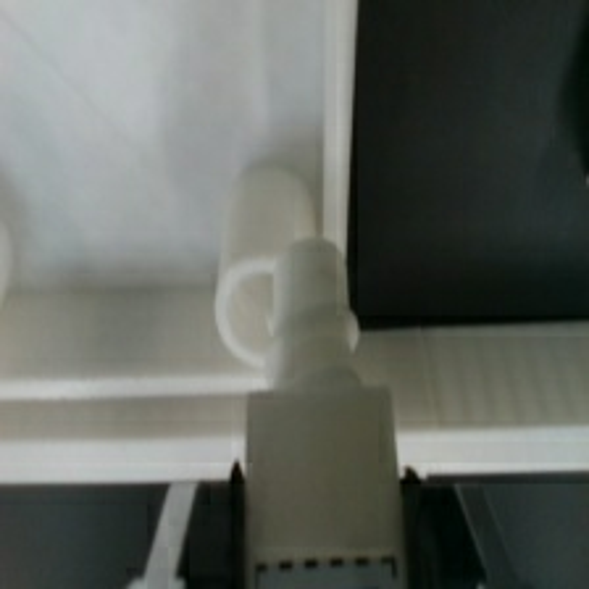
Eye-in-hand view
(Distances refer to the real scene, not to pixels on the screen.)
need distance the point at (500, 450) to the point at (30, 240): 7.3 in
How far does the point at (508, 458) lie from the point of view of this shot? 6.8 in
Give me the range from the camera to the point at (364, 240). 6.4 in
